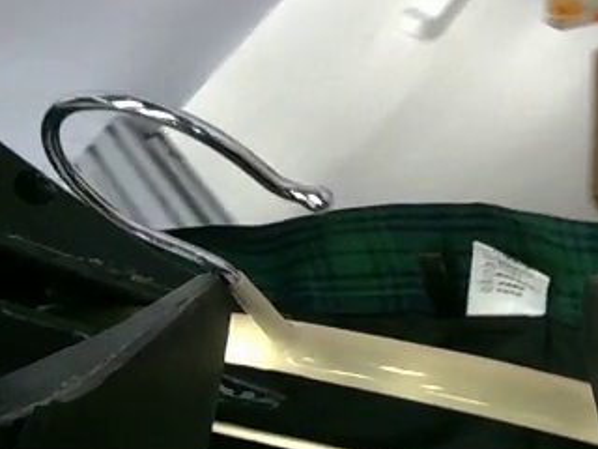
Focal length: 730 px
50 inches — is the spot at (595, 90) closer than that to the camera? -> Yes.
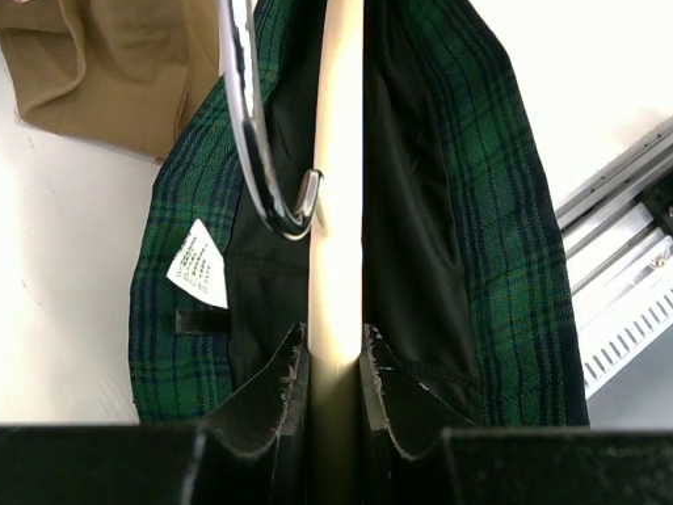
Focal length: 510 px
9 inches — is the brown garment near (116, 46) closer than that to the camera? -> No.
